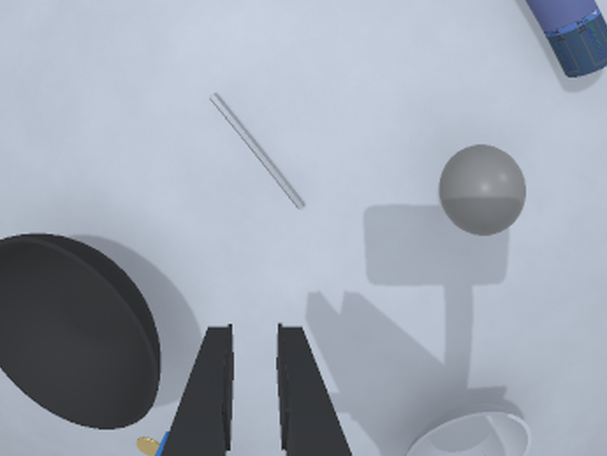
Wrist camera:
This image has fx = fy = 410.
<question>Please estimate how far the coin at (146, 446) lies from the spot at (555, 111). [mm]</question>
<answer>Approximately 379 millimeters.</answer>
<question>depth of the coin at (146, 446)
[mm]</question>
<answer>Approximately 296 millimeters.</answer>
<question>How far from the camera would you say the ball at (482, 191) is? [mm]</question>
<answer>Approximately 164 millimeters.</answer>
